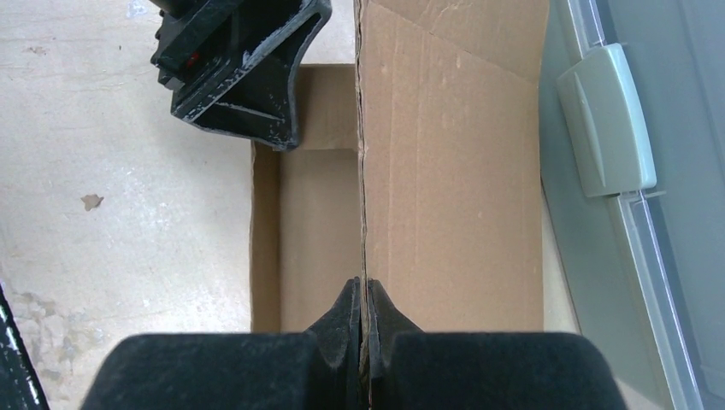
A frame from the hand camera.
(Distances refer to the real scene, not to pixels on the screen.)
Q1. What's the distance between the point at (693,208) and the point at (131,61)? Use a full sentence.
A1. A straight line from the point at (693,208) to the point at (131,61) would be 43.2 centimeters long.

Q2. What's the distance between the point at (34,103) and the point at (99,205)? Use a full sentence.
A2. A straight line from the point at (34,103) to the point at (99,205) would be 10.1 centimeters long.

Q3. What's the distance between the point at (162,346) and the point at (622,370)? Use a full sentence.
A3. A straight line from the point at (162,346) to the point at (622,370) would be 34.9 centimeters long.

